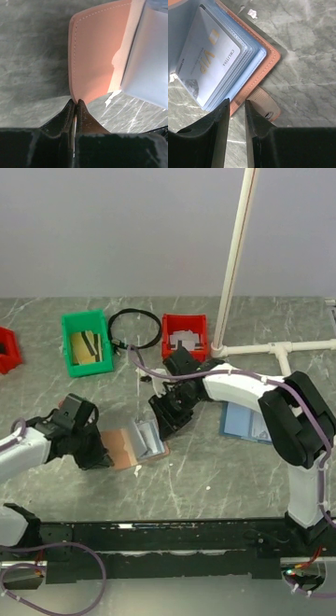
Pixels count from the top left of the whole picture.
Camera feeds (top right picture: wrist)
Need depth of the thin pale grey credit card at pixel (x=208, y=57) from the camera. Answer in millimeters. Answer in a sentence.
The distance from the camera to the thin pale grey credit card at pixel (x=208, y=57) is 138 mm.
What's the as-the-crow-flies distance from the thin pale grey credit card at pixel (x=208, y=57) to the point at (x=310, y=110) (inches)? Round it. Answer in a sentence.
Taking depth into account, the thin pale grey credit card at pixel (x=208, y=57) and the point at (x=310, y=110) are 4 in apart.
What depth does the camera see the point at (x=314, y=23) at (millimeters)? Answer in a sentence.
In camera coordinates, the point at (x=314, y=23) has a depth of 108 mm.
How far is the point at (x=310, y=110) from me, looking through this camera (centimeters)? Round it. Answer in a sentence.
In this image, the depth of the point at (x=310, y=110) is roughly 14 cm.
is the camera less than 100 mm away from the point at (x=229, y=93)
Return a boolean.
False
